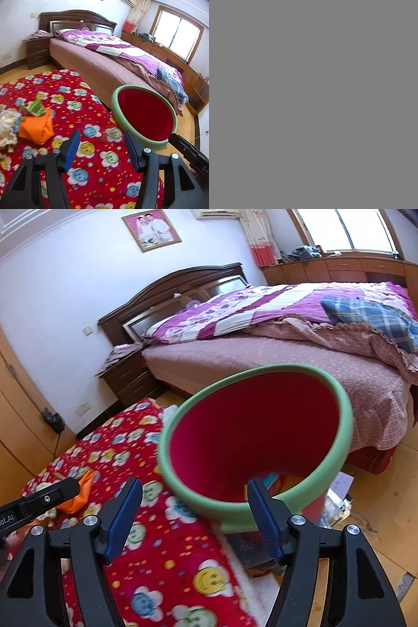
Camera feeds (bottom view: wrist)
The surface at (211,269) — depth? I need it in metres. 2.069 m
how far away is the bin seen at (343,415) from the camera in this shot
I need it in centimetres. 16.5 cm
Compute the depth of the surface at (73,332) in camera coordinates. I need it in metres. 1.515 m
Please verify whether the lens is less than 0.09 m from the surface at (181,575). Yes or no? no
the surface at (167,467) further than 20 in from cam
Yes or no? no
